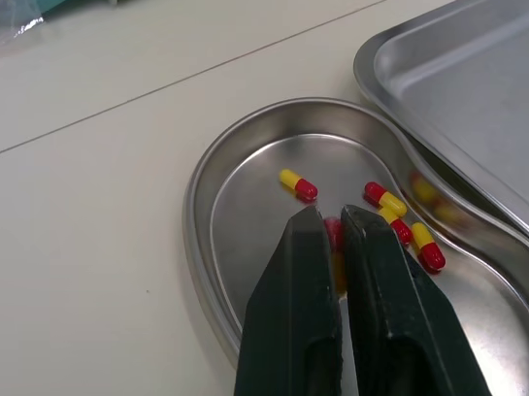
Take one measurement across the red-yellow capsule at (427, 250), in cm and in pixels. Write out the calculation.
Actual size ≈ 2.3 cm
Endpoints: (413, 224), (438, 270)
Size in pixels = sqrt((438 - 413)^2 + (270 - 224)^2) = 52 px
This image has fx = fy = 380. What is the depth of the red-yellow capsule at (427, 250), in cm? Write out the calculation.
Distance from the camera = focal length * actual size / size in pixels = 380 * 2.3 / 52 = 16.8 cm
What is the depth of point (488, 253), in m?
0.16
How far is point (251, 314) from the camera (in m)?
0.07
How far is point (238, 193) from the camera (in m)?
0.20
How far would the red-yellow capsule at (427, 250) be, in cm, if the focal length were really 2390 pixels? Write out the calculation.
Distance from the camera = focal length * actual size / size in pixels = 2390 * 2.3 / 52 = 105.7 cm
